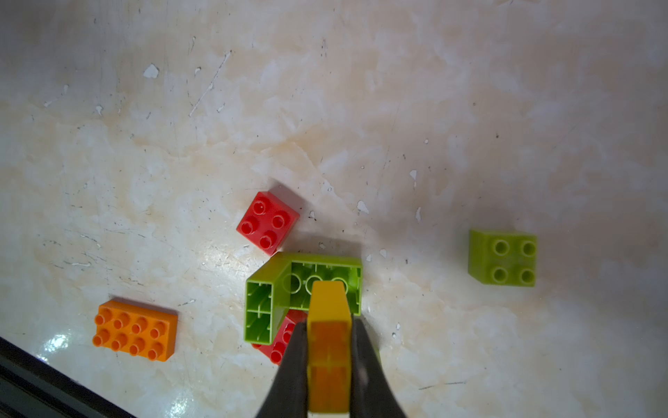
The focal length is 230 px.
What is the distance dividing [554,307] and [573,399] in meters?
0.06

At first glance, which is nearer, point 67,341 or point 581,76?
point 581,76

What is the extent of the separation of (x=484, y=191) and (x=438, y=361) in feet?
0.40

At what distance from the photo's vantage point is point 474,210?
0.556 feet

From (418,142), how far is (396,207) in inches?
1.86

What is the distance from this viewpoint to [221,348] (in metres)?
0.19

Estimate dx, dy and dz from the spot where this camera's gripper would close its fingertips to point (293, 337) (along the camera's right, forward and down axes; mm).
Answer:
(-12, -17, -8)

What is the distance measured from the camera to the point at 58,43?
198 mm

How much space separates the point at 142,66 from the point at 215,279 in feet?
0.57

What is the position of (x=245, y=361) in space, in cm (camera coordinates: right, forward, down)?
(-6.6, 19.0, 12.1)

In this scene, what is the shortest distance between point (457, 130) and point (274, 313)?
167 millimetres

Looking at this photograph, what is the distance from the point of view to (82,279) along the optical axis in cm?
20.3

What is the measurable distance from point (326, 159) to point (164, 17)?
0.17 m

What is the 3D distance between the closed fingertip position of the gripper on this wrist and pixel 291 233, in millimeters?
96

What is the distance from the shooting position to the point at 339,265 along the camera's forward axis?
0.534 ft

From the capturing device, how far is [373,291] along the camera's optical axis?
178 millimetres

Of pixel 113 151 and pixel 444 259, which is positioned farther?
pixel 113 151

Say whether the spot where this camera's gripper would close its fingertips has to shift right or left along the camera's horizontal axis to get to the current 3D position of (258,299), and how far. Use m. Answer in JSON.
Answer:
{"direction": "left", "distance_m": 0.038}

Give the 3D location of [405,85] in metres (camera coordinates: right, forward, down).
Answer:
(0.058, 0.172, -0.079)

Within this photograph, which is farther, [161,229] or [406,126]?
[161,229]

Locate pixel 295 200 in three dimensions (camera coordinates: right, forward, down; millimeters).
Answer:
(-24, 182, -1)

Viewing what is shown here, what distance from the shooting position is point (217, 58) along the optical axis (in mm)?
185

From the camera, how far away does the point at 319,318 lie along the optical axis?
0.270 feet

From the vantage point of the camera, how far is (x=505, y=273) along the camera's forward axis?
0.483 ft

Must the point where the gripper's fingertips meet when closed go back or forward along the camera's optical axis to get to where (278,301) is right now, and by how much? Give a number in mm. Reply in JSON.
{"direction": "forward", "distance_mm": 41}
